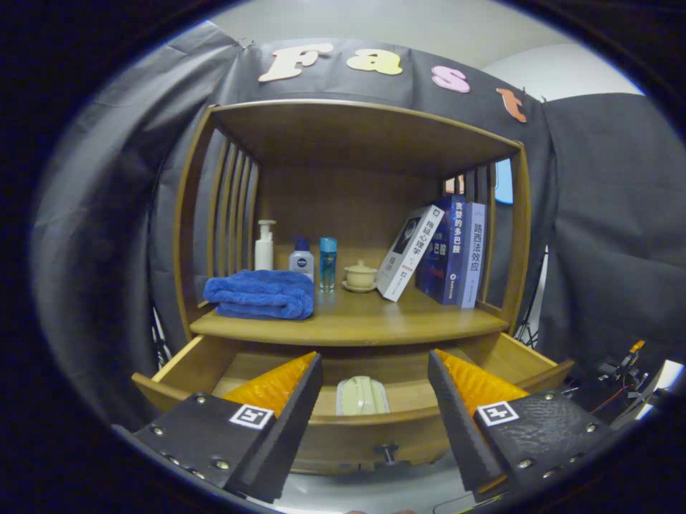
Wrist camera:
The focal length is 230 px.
distance from the cabinet located at (352,325) to the folded towel located at (261,295)? Answer in millimetres. Roughly is fine. Write numbers in words. -> One hundred forty-nine millimetres.
Need the farther of pixel (507,392) and the folded towel located at (261,295) from the camera. -> The folded towel located at (261,295).
What's the depth of the cream lidded cup located at (360,276) in this frame? Answer in millimetres. Roughly is fine. Write numbers in words. -> Five hundred thirty-five millimetres.
What's the depth to pixel (379,360)? Answer in millimetres. Roughly is fine. Write numbers in words. -> Three hundred ninety-five millimetres.
In this picture, how far from the camera is the white pump bottle located at (265,246)? Answer in millimetres. Roughly is fine. Write numbers in words. -> Five hundred thirty-eight millimetres.
Which lies at the greater depth: pixel (238,312) or pixel (476,272)? -> Pixel (476,272).
